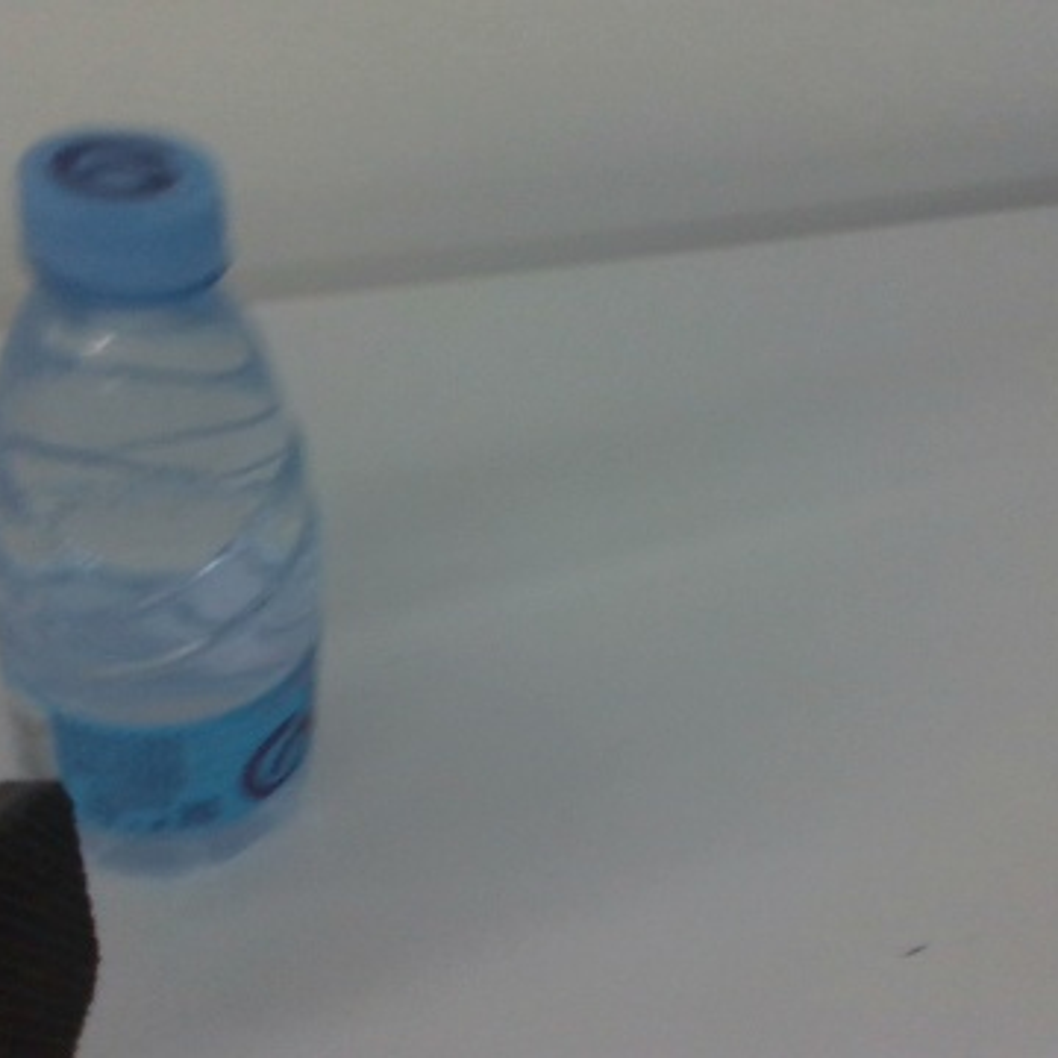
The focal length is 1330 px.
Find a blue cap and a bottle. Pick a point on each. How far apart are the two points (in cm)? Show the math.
Blue cap: pixel (119, 186), depth ≈ 20.7 cm
Bottle: pixel (145, 512), depth ≈ 23.7 cm
Gap across the image ≈ 5.0 cm
Depth gap = 23.7 - 20.7 = 3.0 cm
Straight-line distance = √(gap across the image² + depth gap²) = √(5.0² + 3.0²) = 5.8 cm
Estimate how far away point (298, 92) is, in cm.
49.0
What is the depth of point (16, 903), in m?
0.105
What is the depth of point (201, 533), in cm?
24.3
